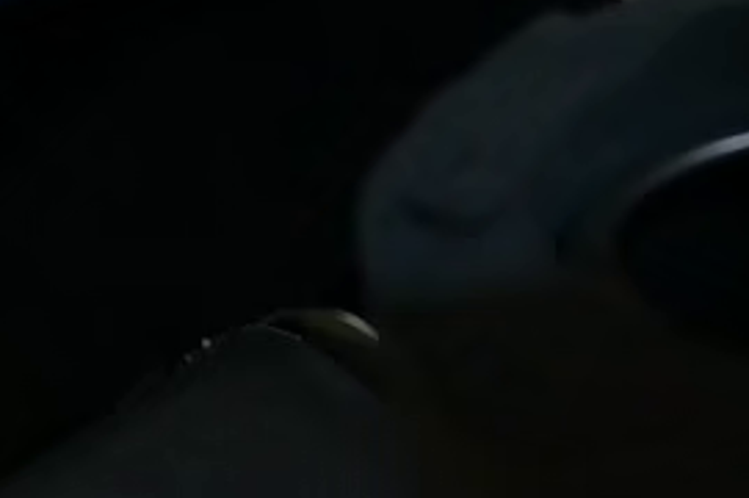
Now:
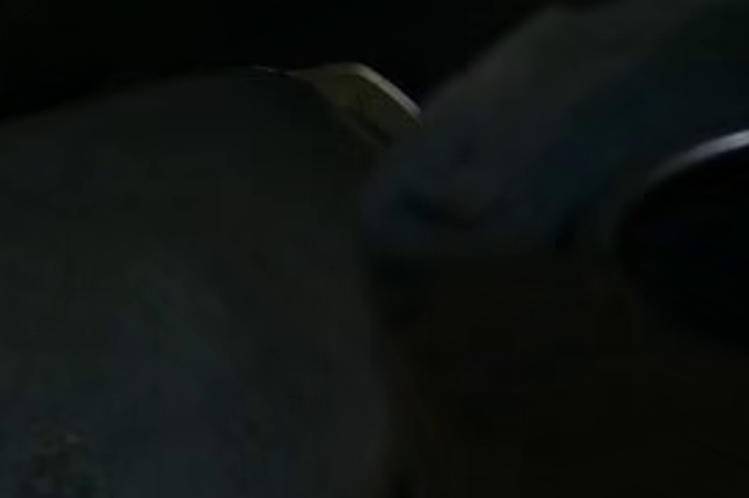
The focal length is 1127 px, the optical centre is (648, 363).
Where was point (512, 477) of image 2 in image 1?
on the gripper
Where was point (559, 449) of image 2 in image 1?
on the gripper
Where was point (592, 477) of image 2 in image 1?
on the gripper
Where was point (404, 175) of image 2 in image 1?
on the gripper
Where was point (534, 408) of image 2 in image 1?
on the gripper
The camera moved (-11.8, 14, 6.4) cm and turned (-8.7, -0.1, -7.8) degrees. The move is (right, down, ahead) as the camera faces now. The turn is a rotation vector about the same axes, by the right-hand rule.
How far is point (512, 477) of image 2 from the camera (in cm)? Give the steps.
Match in image 1: it moves with the camera, so can't triangulate
Depth: about 6.4 cm
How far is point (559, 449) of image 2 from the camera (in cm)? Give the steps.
Match in image 1: it moves with the camera, so can't triangulate
Depth: about 6.3 cm
